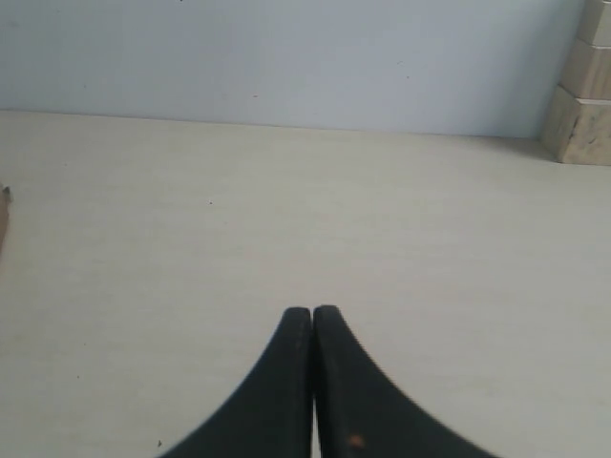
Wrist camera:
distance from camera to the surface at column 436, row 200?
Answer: 51.0 centimeters
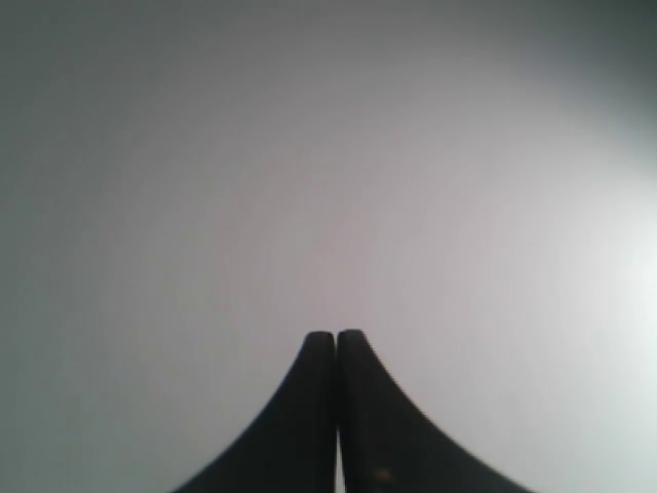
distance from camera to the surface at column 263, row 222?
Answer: 54.6 centimeters
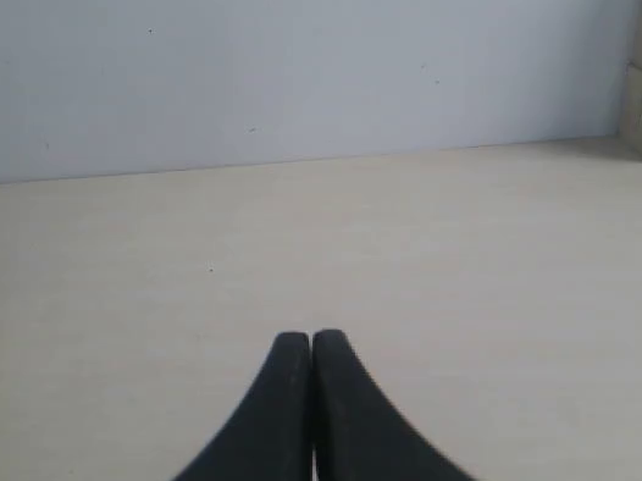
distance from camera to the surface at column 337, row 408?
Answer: 8.8 centimeters
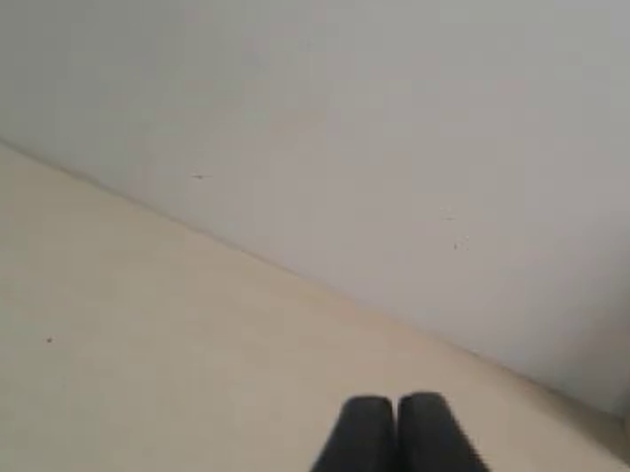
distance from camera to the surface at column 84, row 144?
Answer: 66.6 centimeters
